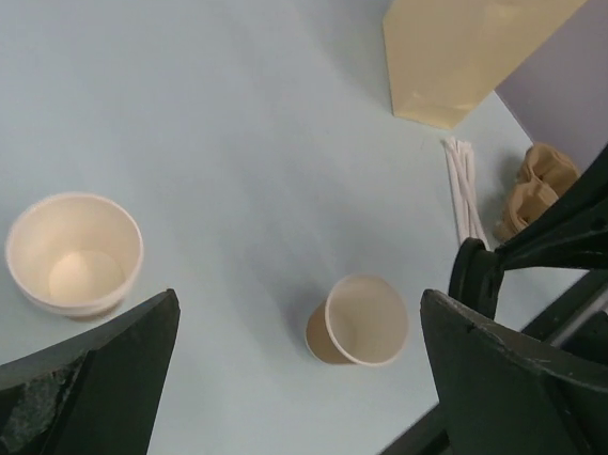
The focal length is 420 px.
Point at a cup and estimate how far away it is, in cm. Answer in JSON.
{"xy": [75, 246], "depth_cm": 37.0}
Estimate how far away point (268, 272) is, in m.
0.47
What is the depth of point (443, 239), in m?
0.58
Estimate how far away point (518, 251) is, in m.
0.31
